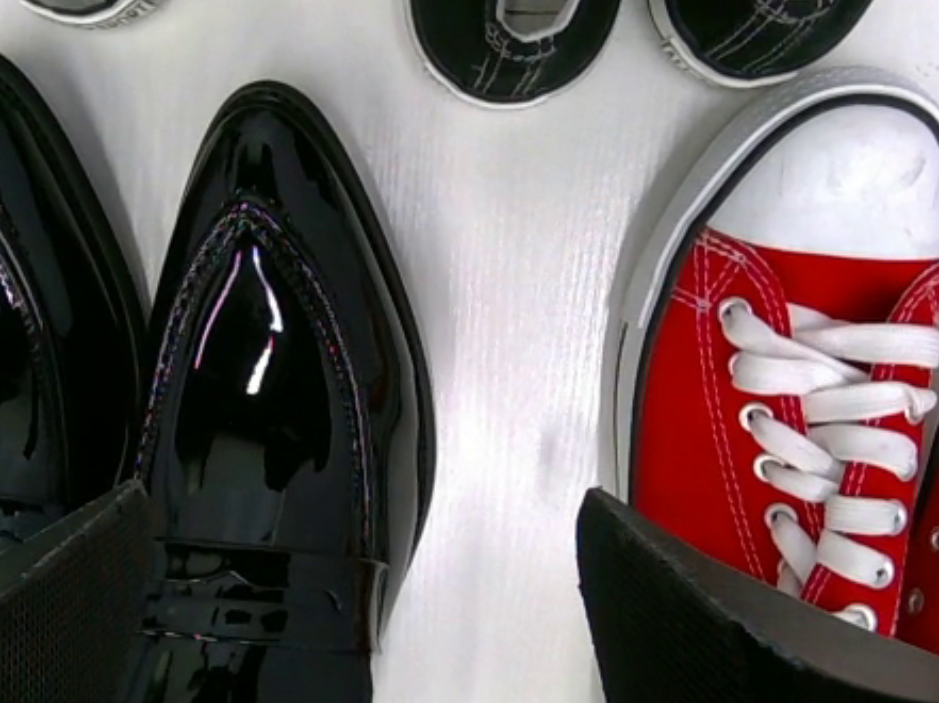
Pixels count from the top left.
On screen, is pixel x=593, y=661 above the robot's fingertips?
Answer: No.
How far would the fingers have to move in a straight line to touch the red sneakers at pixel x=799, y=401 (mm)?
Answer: About 154 millimeters.
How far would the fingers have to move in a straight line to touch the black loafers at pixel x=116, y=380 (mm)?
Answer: About 155 millimeters.
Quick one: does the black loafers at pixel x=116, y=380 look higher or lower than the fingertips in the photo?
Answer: Higher.
